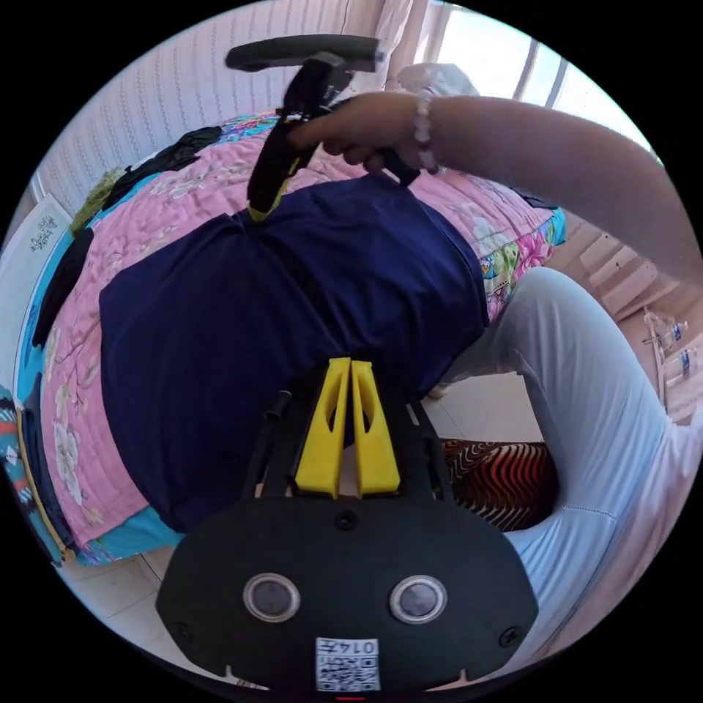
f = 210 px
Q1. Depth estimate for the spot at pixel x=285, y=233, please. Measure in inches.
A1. 8.1 inches

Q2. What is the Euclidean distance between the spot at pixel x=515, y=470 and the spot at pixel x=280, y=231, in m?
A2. 0.428 meters

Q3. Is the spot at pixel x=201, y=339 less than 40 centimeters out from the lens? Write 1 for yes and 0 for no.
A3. 1

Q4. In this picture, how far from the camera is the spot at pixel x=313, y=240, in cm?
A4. 20.4 centimeters

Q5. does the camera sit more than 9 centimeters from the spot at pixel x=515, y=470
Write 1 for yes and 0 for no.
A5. 1

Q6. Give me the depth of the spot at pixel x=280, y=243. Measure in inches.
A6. 7.9 inches

